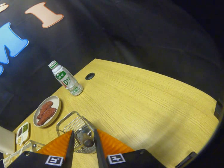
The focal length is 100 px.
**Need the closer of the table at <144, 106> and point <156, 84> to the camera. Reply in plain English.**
Comparing the table at <144, 106> with point <156, 84>, the nearer to the camera is the table at <144, 106>.

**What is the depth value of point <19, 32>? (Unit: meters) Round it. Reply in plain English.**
Point <19, 32> sits 0.31 m from the camera.

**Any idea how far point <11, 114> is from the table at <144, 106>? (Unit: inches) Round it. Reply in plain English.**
From point <11, 114> to the table at <144, 106> it is 31 in.

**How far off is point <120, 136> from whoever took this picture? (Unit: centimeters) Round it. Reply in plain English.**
The distance from the camera to point <120, 136> is 21 cm.

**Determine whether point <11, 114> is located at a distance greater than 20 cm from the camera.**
yes

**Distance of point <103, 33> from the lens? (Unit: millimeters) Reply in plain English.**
From where the picture was taken, point <103, 33> is about 660 mm away.

